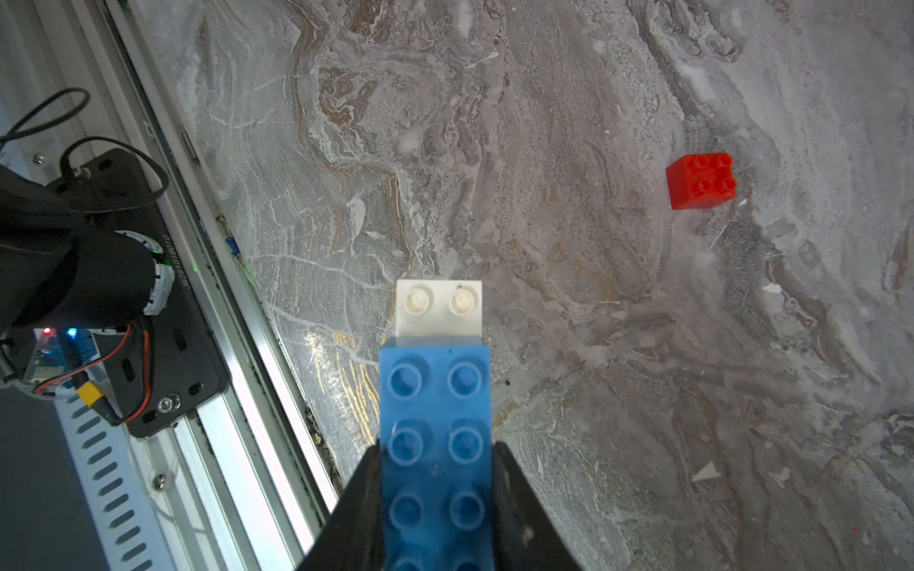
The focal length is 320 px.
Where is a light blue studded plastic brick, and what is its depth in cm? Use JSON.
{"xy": [436, 389], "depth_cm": 8.5}
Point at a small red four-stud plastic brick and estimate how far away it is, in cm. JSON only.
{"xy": [700, 175], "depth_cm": 22.8}
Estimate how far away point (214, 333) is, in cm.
23.5
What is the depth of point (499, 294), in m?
0.237
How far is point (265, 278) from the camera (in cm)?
24.2
